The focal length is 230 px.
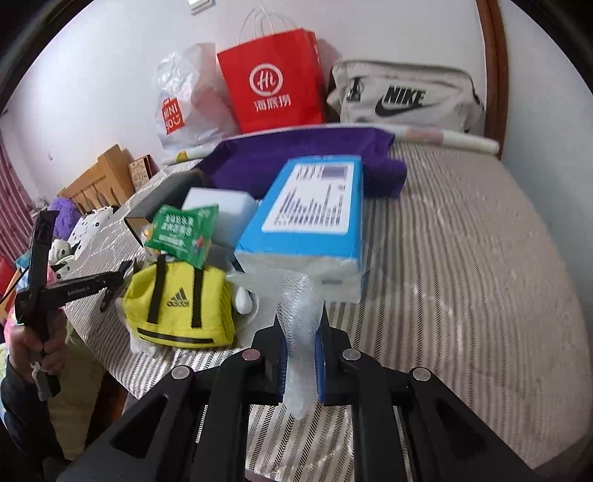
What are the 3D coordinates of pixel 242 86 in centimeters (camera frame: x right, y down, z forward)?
(-14.6, -41.4, 44.6)

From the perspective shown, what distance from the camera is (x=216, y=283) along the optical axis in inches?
6.82

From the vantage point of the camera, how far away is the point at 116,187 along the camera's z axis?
0.812 meters

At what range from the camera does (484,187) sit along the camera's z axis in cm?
26.3

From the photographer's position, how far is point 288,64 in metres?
0.390

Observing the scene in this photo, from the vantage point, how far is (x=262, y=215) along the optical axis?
18.3 cm

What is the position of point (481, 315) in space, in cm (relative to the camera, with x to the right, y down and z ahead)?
(15.3, 5.4, 14.4)

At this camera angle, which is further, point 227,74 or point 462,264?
point 227,74

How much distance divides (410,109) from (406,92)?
4.2 centimetres

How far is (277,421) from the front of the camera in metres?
0.125

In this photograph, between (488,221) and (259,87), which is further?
(259,87)

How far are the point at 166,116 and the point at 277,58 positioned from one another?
347 mm

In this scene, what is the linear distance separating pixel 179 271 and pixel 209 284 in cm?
4.1

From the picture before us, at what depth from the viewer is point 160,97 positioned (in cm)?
44.3

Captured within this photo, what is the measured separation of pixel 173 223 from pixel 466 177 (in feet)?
1.383

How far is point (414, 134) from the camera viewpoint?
14.71 inches

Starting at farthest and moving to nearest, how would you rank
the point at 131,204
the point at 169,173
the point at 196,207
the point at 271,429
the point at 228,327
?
the point at 169,173 → the point at 131,204 → the point at 196,207 → the point at 228,327 → the point at 271,429

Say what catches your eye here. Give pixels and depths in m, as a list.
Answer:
- green packet (181,230): 0.203 m
- blue box (314,215): 0.170 m
